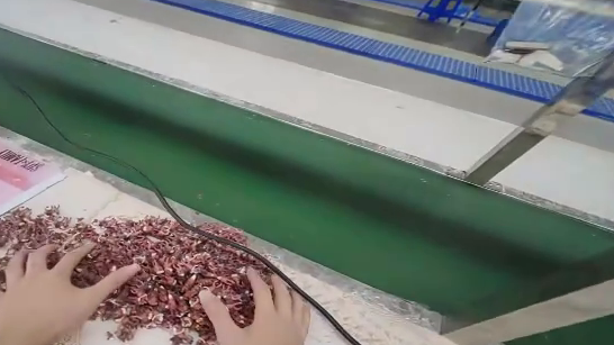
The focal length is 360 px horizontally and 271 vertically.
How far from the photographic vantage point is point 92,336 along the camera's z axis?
35.2 centimetres

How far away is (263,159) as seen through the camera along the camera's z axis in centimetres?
70.7

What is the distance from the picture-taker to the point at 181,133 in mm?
703

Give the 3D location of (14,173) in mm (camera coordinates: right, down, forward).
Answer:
(-477, 2, 497)

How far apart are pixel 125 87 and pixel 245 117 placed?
30.3 centimetres

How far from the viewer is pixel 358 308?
48.7cm

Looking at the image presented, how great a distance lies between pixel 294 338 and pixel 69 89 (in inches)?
31.19

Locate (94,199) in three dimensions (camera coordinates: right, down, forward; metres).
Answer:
(-0.334, 0.056, 0.504)

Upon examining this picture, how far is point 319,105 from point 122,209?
65.0 cm

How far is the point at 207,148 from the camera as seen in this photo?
69.0 centimetres

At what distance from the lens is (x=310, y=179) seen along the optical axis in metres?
0.701

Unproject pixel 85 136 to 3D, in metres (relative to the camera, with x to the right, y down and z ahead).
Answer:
(-0.423, -0.092, 0.611)

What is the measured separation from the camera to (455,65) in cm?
423.7

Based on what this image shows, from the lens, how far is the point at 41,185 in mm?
493

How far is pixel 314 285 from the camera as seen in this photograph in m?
0.495
